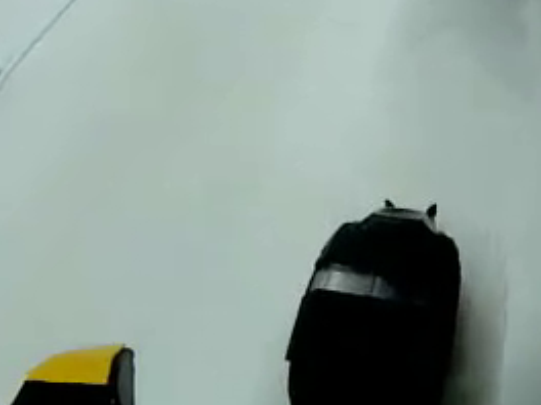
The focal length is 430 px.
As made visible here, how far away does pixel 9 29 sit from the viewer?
50.9 centimetres

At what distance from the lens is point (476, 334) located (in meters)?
0.173

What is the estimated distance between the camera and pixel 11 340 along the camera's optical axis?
240mm

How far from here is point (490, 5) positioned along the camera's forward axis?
0.911 feet

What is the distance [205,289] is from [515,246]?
15.8 centimetres

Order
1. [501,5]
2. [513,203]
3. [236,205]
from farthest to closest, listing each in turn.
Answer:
[501,5]
[236,205]
[513,203]

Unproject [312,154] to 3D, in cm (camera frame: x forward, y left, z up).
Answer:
(24.9, -2.4, 2.8)

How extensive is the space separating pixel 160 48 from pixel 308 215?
218 millimetres

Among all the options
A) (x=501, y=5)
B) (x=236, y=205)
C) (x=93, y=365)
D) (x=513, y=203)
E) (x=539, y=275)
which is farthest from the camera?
(x=501, y=5)

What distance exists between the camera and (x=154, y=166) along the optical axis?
279 millimetres

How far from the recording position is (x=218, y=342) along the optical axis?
0.207 metres

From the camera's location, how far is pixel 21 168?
1.061 ft

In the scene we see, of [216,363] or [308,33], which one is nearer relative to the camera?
[216,363]

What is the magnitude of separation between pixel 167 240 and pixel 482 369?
0.583 ft

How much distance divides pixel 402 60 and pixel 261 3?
149mm

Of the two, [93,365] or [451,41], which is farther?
[451,41]

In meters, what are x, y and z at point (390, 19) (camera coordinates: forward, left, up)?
(0.295, -0.086, 0.137)

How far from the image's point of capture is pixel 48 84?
380 millimetres

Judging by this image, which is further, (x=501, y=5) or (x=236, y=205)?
(x=501, y=5)

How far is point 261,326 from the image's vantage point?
20.5 centimetres

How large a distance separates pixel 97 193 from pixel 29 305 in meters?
0.091

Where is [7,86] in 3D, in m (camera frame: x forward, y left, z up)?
(0.411, 0.302, 0.115)

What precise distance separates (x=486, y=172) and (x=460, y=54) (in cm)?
9.9
